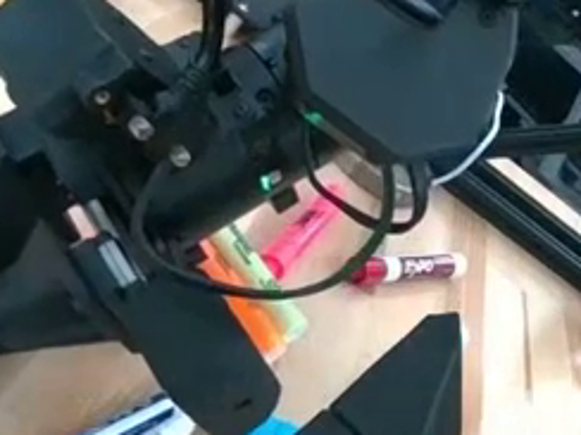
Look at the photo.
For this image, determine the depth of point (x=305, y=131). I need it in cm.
It's roughly 25.8 cm from the lens.

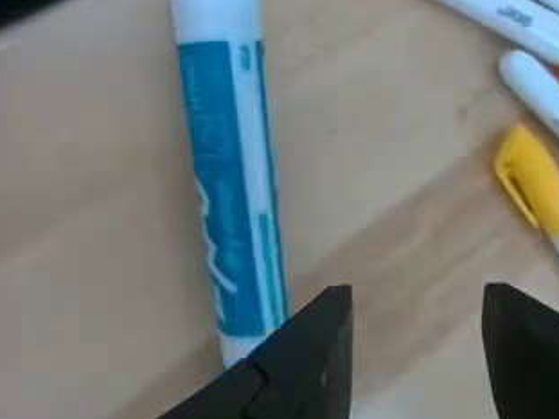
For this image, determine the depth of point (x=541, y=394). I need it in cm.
It's roughly 7.5 cm from the lens.

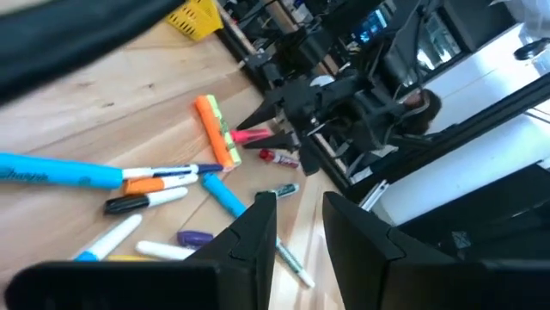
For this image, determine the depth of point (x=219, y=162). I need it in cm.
It's roughly 36.8 cm from the lens.

